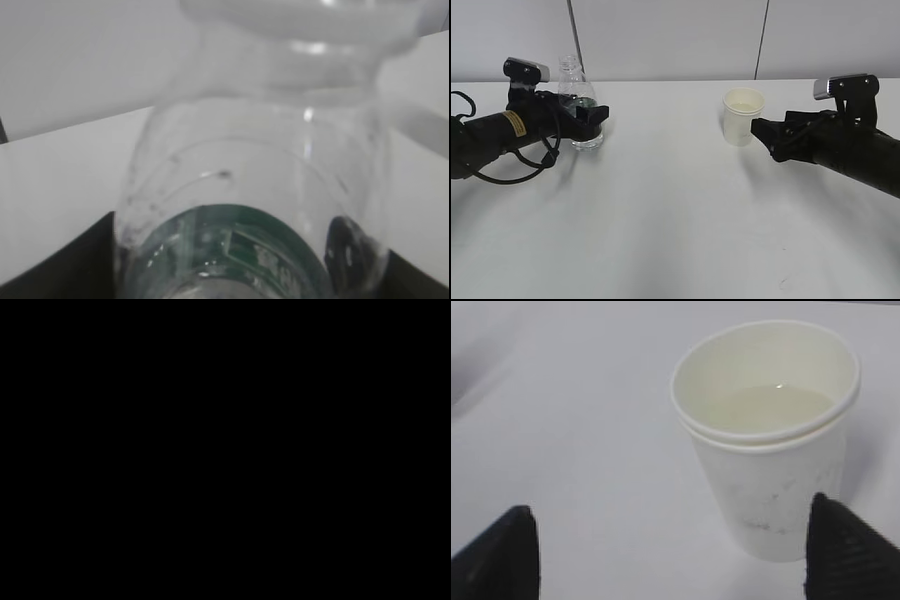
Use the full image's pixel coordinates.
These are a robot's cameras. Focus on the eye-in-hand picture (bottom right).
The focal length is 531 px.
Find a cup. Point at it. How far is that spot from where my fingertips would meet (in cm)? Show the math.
Where the fingertips would meet: pixel (671, 531), depth ≈ 12.1 cm
Cup: pixel (767, 441), depth ≈ 18.4 cm
Ahead = object depth - fingertip depth = 18.4 - 12.1 = 6.3 cm
Right of the fingertips ≈ 3.2 cm
Down from the fingertips ≈ -1.8 cm
Distance = √(ahead² + right² + down²) = √(6.3² + 3.2² + (-1.8)²) = 7.3 cm
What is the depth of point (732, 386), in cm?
24.7
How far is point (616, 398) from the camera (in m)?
0.366
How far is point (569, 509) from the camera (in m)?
0.297
